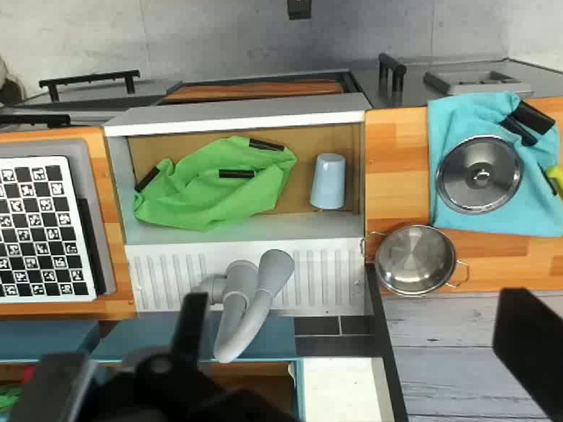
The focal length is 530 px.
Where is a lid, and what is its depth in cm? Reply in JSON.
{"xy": [480, 174], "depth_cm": 62.8}
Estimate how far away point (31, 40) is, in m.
1.194
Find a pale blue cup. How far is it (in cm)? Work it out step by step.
Position in the image: (328, 181)
Edge pixels: (328, 210), (329, 153)
Span in the image = √((329 − 328)² + (210 − 153)²) = 57 px
Physical span ≈ 7.8 cm
Depth = focal length × physical span / span in the image = 530 × 7.8 / 57 = 72.5 cm
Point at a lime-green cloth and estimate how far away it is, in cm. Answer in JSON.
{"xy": [216, 183], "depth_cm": 74.4}
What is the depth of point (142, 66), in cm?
118.3
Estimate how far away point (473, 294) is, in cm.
70.4
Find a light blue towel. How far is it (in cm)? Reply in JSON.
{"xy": [533, 201], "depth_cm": 63.5}
